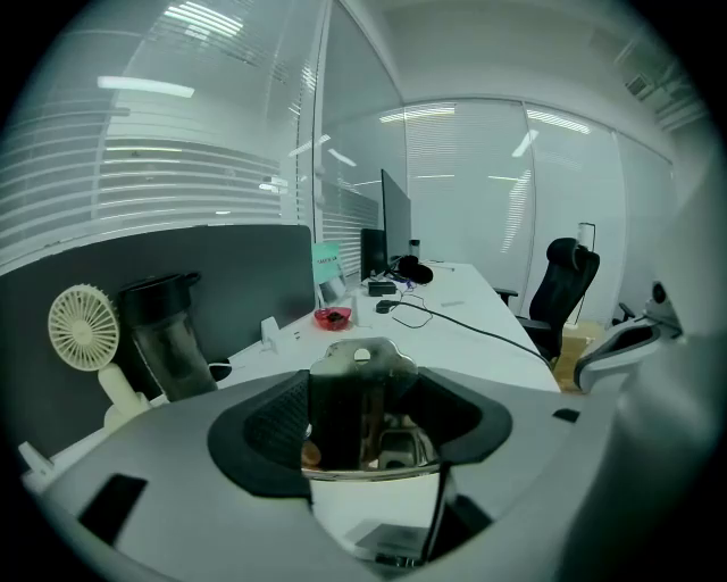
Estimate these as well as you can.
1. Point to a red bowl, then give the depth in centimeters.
(333, 321), 40.7 cm
